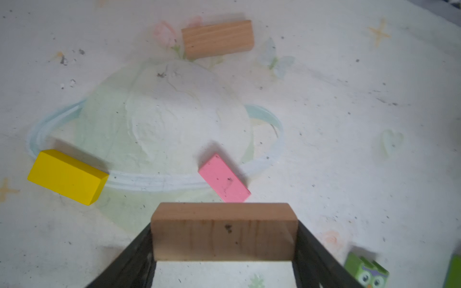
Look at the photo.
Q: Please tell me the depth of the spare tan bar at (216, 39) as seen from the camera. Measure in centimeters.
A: 17.2 cm.
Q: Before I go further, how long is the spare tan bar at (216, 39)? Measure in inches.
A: 3.0 in.
